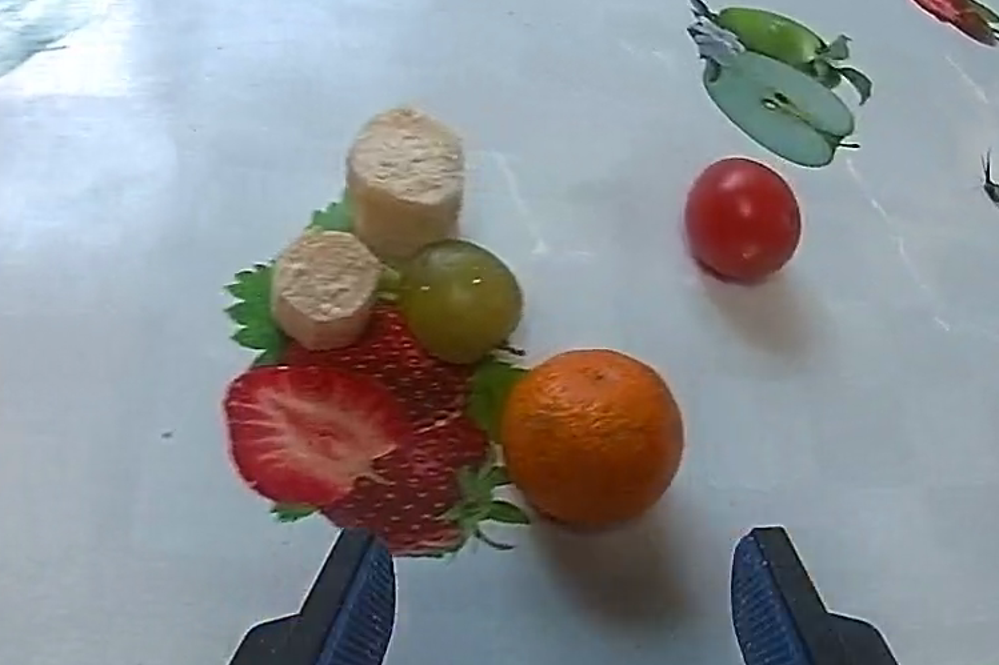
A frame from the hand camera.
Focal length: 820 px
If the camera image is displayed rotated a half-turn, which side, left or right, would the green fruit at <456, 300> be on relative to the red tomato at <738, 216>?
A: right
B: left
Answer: A
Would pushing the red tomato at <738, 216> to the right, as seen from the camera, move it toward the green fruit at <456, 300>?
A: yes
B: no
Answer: B
